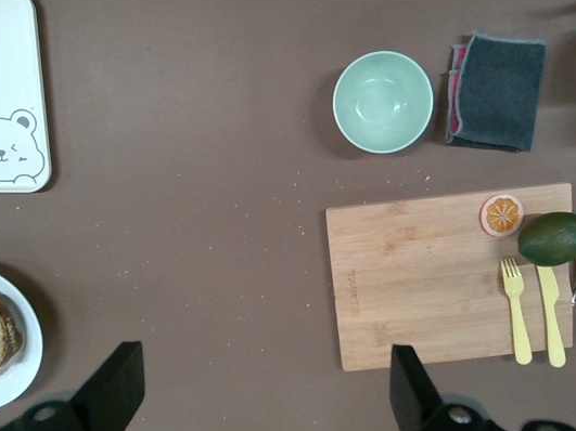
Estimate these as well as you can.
**Question:** If this photo were flipped left-to-right, on which side would the blue bowl @ (384, 92) appear, right or left?
**Answer:** left

**Question:** After flipping this image so top swaps with bottom, is the cutting board @ (418, 282) on the right or left?
**Answer:** right

